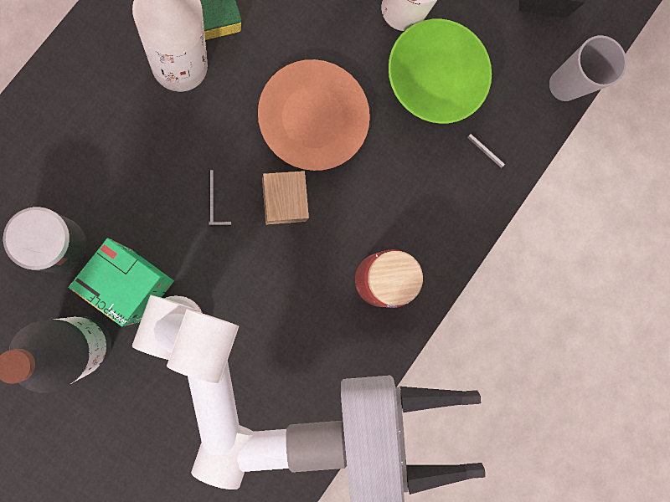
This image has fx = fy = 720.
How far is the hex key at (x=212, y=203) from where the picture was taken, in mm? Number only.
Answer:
971
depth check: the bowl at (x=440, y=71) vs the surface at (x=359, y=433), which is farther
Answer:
bowl at (x=440, y=71)
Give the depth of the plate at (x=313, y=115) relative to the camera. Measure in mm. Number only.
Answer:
1002
